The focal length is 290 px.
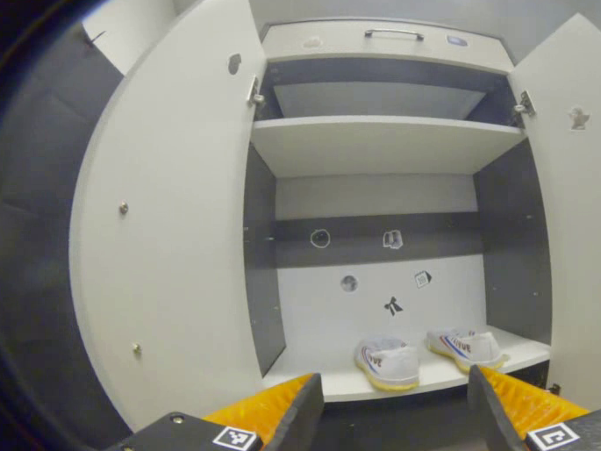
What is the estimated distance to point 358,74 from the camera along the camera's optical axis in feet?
1.740

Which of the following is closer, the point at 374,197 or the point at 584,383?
the point at 584,383

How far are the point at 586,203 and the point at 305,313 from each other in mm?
650

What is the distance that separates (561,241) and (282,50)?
2.227 feet

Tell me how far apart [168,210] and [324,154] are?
16.82 inches

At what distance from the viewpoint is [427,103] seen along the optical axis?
0.610 meters

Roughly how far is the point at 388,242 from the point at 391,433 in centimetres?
55.9

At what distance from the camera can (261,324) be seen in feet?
1.651

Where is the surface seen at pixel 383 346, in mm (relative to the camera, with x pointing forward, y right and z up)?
(454, 139, -252)

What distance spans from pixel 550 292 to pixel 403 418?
0.476 m

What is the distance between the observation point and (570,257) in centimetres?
28.0

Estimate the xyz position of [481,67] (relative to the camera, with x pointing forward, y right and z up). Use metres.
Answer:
(0.421, 0.345, 0.404)

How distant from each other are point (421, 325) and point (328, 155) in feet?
1.740

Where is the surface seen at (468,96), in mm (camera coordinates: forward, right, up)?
(542, 387, 384)

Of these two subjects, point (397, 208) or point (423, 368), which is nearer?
point (423, 368)

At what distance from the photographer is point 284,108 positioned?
2.276 feet

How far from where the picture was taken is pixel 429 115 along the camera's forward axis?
0.671 metres

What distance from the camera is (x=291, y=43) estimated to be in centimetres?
49.1

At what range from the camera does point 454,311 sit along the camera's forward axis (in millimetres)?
625

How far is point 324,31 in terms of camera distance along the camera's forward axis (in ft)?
1.608

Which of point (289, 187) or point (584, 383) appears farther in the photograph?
point (289, 187)
